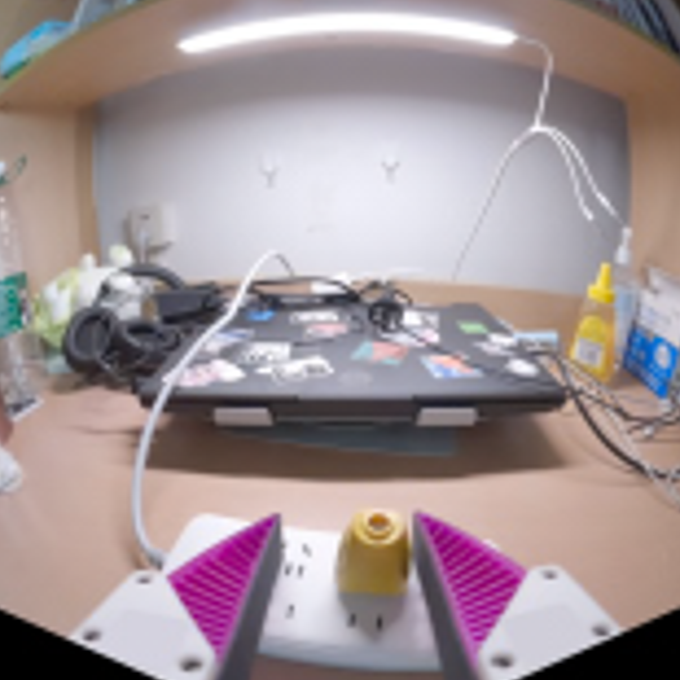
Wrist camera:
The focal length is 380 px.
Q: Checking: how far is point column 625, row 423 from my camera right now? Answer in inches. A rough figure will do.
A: That's 13 inches.
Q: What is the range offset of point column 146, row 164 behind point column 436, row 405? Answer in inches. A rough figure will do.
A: Depth difference is 15 inches.
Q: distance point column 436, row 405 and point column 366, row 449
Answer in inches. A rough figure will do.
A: Roughly 3 inches in a straight line.
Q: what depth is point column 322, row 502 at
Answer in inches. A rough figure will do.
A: Estimated at 10 inches.
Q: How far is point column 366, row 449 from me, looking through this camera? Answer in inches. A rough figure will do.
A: 12 inches.
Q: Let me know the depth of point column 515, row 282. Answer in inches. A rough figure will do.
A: Looks like 28 inches.
